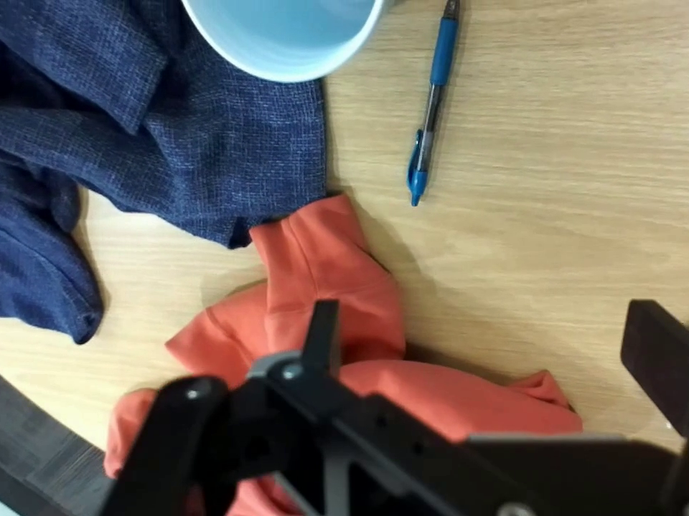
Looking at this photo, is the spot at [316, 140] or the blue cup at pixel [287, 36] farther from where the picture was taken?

Seen from the camera, of the spot at [316, 140] and the blue cup at pixel [287, 36] the further one is the spot at [316, 140].

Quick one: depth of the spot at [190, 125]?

The spot at [190, 125] lies at roughly 383 millimeters from the camera.

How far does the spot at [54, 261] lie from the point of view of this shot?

From the viewpoint of this photo, the spot at [54, 261] is 525 millimeters away.

